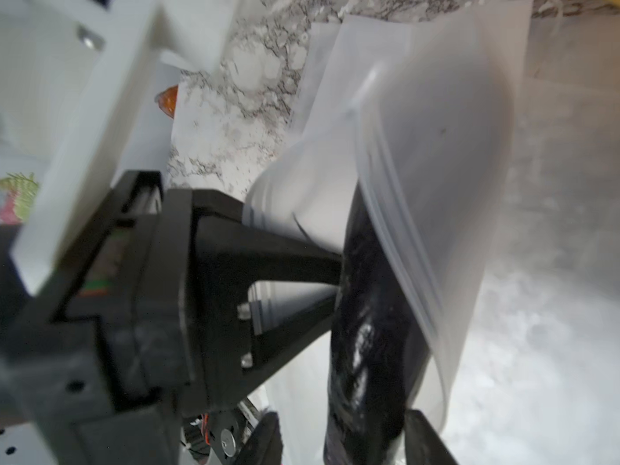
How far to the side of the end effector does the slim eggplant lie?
Right 12 millimetres
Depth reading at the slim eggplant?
Approx. 82 millimetres
